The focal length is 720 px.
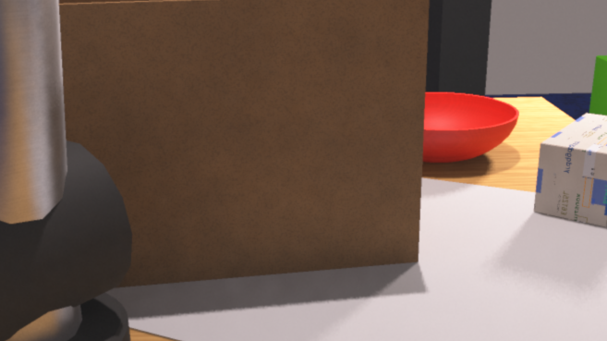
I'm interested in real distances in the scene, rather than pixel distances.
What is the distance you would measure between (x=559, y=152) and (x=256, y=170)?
30.1 cm

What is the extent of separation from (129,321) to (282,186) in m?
0.15

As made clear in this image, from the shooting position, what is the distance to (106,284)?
0.45 metres

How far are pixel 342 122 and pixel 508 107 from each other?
41.5cm

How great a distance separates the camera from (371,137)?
1.850 ft

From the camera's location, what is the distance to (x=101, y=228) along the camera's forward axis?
1.395 ft

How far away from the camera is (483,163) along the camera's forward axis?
0.86m

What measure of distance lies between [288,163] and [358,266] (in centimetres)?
11.0

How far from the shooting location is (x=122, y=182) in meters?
0.55

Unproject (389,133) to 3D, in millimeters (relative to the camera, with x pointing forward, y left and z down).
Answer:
(565, -67, -29)

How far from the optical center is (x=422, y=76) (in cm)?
55.5

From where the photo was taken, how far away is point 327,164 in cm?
56.5

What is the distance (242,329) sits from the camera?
1.665 feet

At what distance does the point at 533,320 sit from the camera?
20.18 inches

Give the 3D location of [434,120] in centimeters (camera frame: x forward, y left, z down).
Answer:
(96.9, -17.6, -6.7)

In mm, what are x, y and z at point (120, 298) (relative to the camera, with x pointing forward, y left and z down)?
(553, 141, 99)
